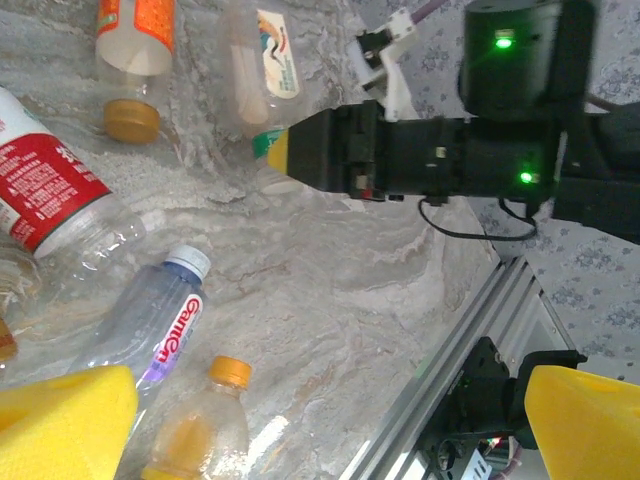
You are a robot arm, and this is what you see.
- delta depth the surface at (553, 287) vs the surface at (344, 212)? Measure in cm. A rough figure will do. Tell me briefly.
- Approximately 22 cm.
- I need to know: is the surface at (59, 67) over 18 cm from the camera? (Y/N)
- Y
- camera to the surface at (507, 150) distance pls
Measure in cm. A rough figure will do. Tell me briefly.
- Estimated at 23 cm.
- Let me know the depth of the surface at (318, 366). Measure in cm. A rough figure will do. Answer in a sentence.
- It's about 38 cm away.
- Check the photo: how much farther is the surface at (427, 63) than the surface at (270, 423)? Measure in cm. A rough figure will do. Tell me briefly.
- Estimated 31 cm.
